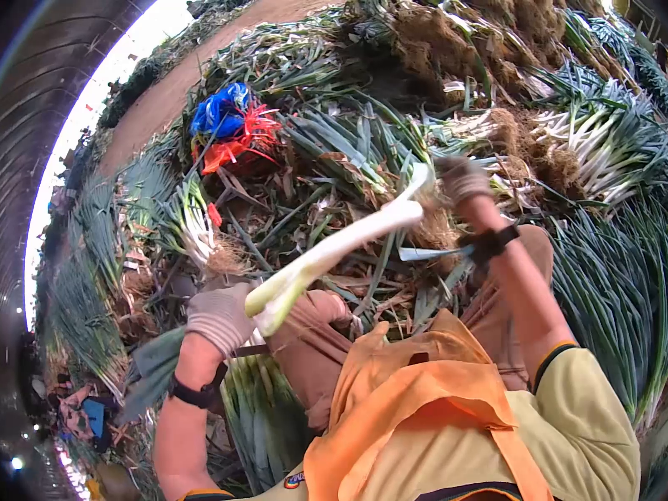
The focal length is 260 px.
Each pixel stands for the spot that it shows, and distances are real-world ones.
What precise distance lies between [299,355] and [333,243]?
270 millimetres

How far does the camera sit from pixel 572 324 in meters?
0.423

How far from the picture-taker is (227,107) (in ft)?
3.394

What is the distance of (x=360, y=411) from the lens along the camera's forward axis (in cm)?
24.9

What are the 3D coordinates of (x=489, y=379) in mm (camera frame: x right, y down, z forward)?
(174, 145, 225)

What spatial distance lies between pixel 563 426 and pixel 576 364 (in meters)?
0.076

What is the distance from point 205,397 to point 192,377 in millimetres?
31

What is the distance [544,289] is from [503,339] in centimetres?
15.1

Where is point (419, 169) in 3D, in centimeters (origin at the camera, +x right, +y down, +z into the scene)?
(14.4, -13.8, 40.4)

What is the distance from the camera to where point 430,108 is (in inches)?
40.01

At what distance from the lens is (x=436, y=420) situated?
7.74 inches

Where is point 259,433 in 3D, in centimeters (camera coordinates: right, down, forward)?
(-22.5, 52.5, 58.6)

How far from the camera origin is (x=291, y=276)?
0.318 m

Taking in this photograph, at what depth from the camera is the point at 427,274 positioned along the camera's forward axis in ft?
2.605

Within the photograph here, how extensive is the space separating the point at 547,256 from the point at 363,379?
42.2cm

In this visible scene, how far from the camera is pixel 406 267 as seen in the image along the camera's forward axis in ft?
2.790

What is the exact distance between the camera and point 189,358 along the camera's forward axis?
26.1 cm

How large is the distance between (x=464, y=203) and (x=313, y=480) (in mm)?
383
